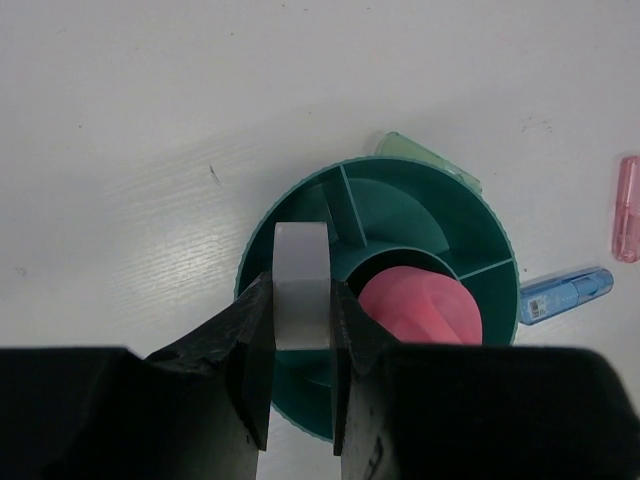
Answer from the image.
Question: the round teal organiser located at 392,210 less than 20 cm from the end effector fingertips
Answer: Yes.

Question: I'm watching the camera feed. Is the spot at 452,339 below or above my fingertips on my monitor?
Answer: Below.

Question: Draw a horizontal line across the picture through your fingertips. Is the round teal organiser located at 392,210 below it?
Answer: No.

